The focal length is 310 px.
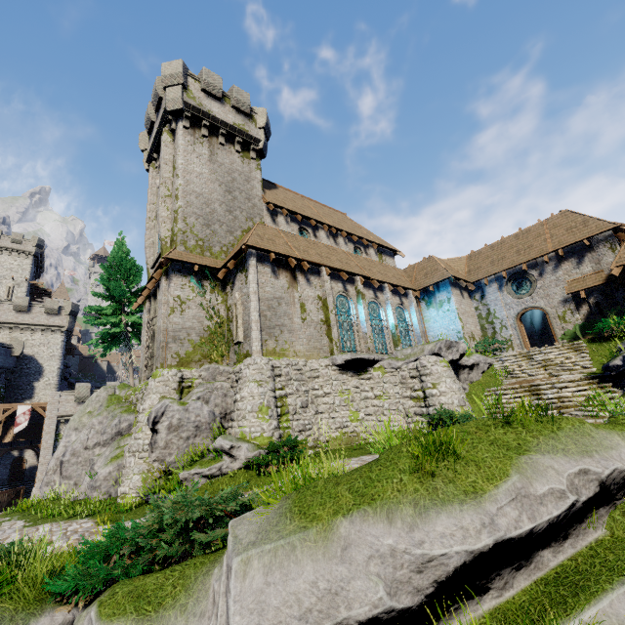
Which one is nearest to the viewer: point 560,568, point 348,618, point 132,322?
point 348,618

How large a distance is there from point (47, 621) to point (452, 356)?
15.4 m

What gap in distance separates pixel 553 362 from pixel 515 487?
1577 centimetres

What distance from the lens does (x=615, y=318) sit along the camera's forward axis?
16172 millimetres

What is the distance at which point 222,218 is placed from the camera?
19688 millimetres

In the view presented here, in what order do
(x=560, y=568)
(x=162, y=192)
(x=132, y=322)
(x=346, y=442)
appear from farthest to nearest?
(x=132, y=322) → (x=162, y=192) → (x=346, y=442) → (x=560, y=568)

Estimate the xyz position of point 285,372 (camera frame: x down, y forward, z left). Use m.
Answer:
(2.82, 14.66, 1.26)

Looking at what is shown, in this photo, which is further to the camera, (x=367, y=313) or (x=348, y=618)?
(x=367, y=313)

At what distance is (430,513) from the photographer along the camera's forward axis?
12.5 feet

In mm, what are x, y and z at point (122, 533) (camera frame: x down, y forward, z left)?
(4161, 5879, 3573)

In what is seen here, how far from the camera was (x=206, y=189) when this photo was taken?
1961 cm

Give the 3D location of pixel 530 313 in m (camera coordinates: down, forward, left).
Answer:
(0.12, 26.38, -18.42)

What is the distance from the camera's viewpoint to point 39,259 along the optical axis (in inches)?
2184

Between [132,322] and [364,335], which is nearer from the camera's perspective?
[364,335]

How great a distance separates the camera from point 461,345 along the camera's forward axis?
15.7m

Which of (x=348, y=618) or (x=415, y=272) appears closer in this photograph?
(x=348, y=618)

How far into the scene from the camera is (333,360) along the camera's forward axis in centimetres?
1617

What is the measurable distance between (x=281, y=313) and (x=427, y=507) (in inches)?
516

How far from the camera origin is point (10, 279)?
49.7 m

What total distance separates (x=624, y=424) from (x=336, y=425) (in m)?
11.0

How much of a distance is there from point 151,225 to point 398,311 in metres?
18.6

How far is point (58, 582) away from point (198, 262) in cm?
1422

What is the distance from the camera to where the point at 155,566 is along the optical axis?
18.9 feet
